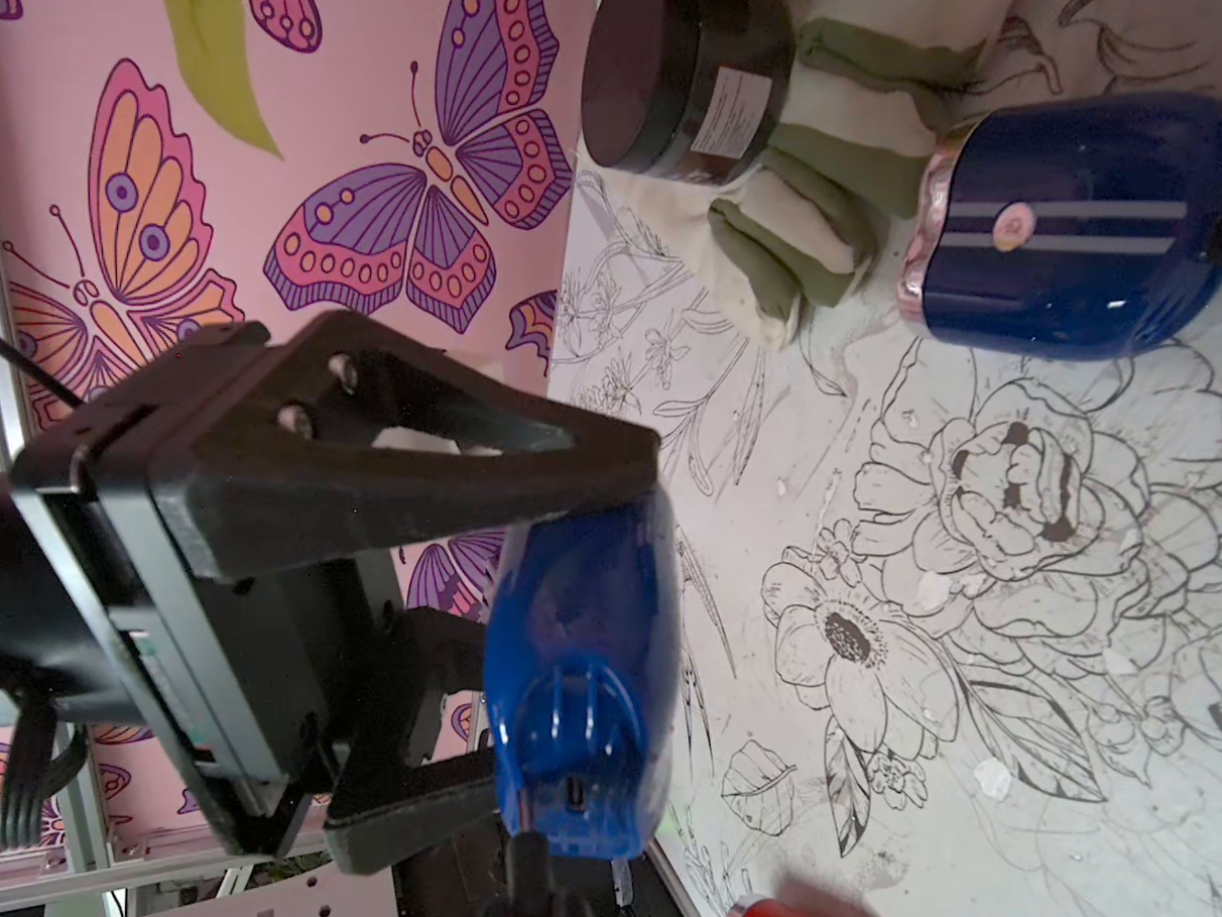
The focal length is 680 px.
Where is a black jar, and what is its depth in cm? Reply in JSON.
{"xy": [692, 45], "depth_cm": 25.1}
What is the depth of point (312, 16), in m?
0.460
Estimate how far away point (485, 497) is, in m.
0.111
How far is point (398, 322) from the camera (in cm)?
56.5
